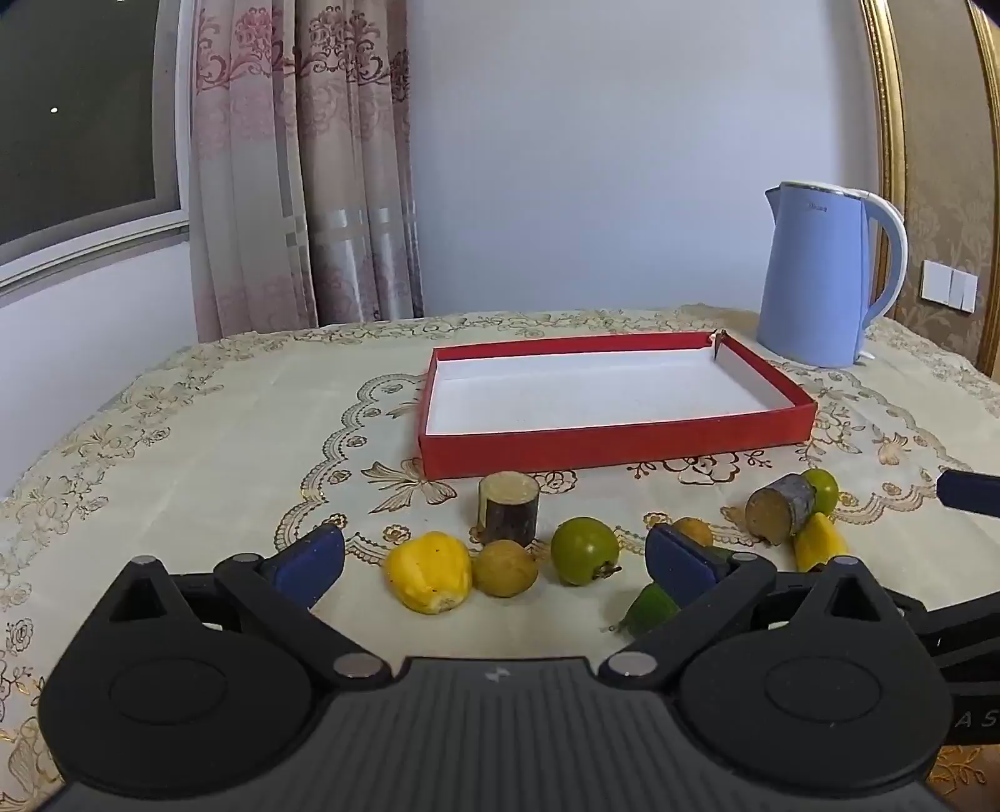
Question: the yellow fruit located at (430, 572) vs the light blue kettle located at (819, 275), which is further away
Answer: the light blue kettle

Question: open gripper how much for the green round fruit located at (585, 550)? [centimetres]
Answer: roughly 3.5 cm

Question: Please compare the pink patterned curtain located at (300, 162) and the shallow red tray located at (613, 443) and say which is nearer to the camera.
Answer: the shallow red tray

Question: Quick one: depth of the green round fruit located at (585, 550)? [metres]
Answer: roughly 0.221 m

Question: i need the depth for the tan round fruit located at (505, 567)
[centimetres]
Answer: roughly 22.0 cm

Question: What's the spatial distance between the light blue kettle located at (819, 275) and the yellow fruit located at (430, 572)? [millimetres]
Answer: roughly 551 mm

